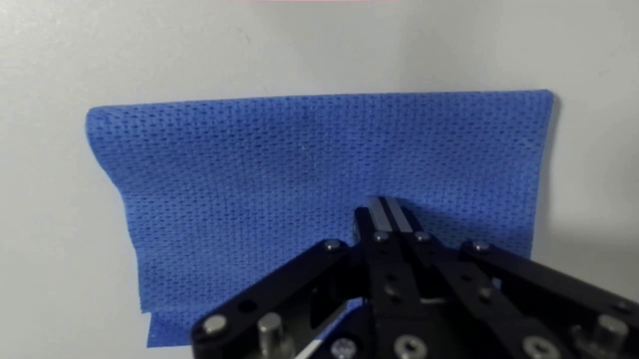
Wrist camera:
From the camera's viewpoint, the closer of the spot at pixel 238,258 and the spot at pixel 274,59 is the spot at pixel 274,59.
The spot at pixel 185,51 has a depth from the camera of 154 mm.
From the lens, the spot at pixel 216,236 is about 179 mm away.
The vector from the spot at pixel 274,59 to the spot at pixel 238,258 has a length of 97 mm.
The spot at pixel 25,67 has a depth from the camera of 154 mm.
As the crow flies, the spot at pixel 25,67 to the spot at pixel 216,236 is 108 mm.
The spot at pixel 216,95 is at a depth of 161 mm.
